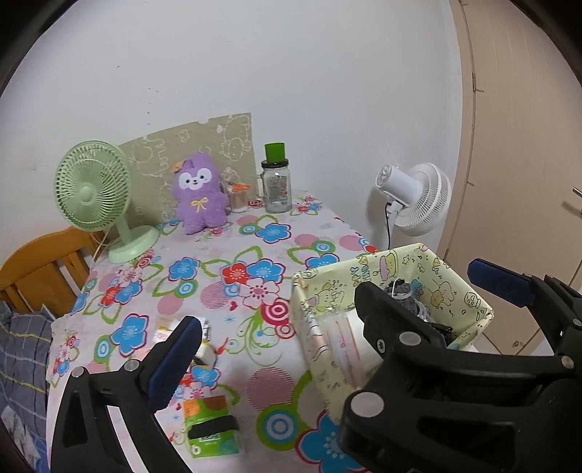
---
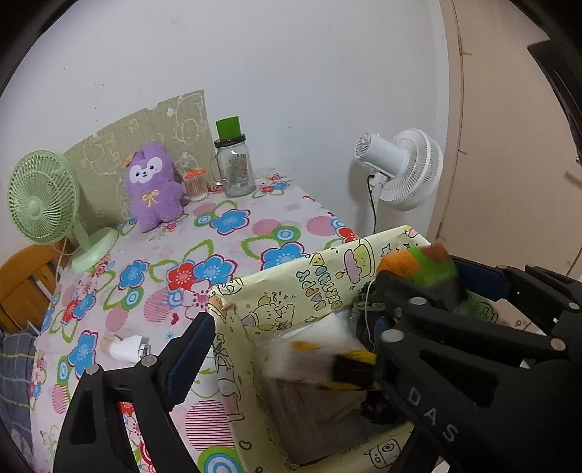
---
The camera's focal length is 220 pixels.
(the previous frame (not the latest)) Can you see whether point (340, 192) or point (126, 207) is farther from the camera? point (340, 192)
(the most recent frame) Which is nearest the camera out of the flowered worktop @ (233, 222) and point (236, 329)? point (236, 329)
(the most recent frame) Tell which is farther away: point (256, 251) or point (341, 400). point (256, 251)
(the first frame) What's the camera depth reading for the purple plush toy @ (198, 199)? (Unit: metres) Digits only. 0.518
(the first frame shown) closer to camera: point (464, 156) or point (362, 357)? point (362, 357)
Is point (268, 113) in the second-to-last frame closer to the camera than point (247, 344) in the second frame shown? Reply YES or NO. NO
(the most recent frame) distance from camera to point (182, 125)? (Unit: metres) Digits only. 0.462
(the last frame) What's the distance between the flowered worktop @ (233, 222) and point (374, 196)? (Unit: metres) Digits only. 0.468
